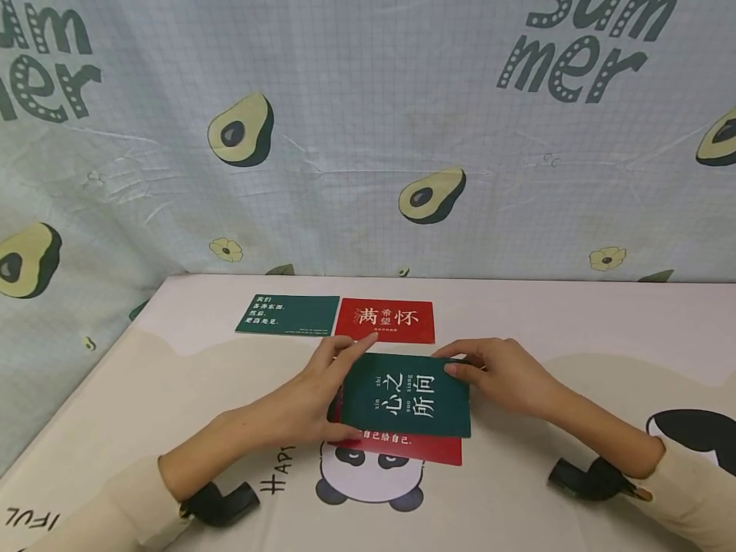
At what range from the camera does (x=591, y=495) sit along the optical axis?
33.2cm

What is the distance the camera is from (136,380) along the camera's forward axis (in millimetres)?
458

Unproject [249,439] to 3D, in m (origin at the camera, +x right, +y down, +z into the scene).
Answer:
(-0.105, 0.161, 0.321)

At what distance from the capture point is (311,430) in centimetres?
34.0

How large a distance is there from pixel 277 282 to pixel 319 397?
0.312 m

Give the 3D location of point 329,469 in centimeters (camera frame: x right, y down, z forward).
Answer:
(-4.0, 22.0, 37.5)

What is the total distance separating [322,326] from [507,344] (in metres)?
0.258

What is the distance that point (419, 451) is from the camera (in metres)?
0.388

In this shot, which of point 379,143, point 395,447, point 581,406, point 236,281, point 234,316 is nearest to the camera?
point 581,406

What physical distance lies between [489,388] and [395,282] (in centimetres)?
28.7

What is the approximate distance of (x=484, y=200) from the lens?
1.718 feet

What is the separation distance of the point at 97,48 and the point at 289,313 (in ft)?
1.363

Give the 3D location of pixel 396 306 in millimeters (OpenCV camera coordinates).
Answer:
(44, 53, 567)

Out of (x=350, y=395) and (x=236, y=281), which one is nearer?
(x=350, y=395)

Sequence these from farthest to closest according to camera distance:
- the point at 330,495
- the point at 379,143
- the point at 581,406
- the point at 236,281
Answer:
1. the point at 236,281
2. the point at 379,143
3. the point at 330,495
4. the point at 581,406

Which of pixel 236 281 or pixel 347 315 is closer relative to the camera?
pixel 347 315

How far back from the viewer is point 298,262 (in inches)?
24.14

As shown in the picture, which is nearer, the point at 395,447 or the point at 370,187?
the point at 395,447

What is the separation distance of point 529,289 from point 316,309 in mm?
355

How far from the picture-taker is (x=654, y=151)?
47.0 cm

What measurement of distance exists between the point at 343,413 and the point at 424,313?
21.1cm

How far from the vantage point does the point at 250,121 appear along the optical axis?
1.543ft

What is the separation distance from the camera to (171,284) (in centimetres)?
61.7
